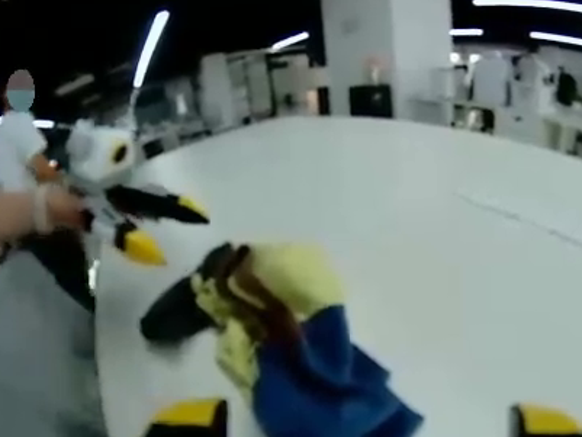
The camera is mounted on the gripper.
Query: For this image, determine the depth of the spot at [180, 97]. Round it.
Result: 17 feet
Query: What's the range from the camera to the spot at [452, 100]? Round it.
Result: 7 feet
Query: Of the spot at [103, 202] and the spot at [341, 9], which one is farther from the camera?
Result: The spot at [341, 9]
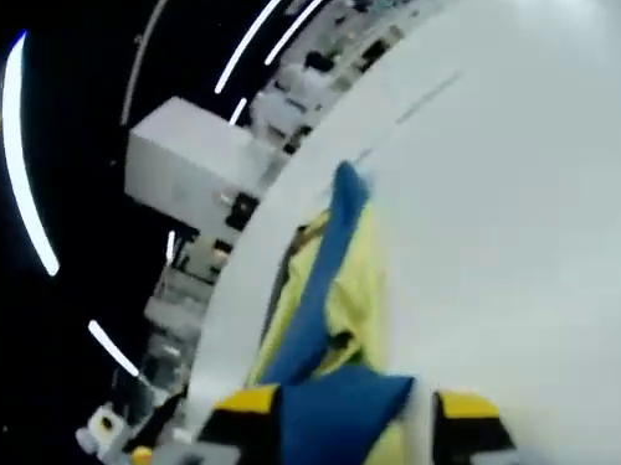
Query: For this image, determine the depth of the spot at [159, 326]. Round it.
Result: 16 feet
Query: What's the range from the camera to the spot at [324, 91]? Round it.
Result: 7 feet
Query: Of the spot at [444, 352] and the spot at [205, 197], which one is farther from the camera?
Result: The spot at [205, 197]
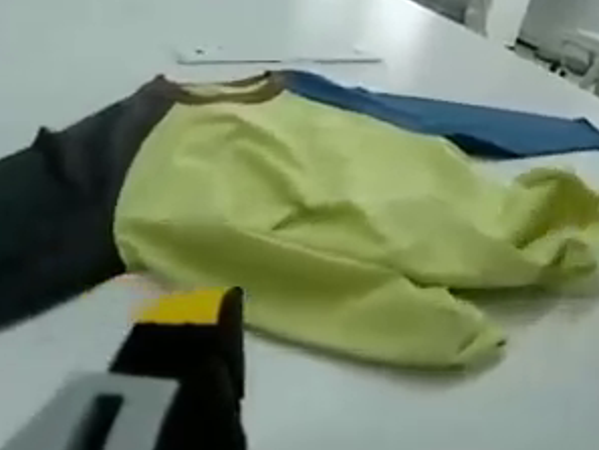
Query: For this image, determine the depth of the spot at [565, 19]. Round it.
Result: 13 feet
Query: Of the spot at [351, 327] and the spot at [214, 89], which one is farther from the camera?
Result: The spot at [214, 89]
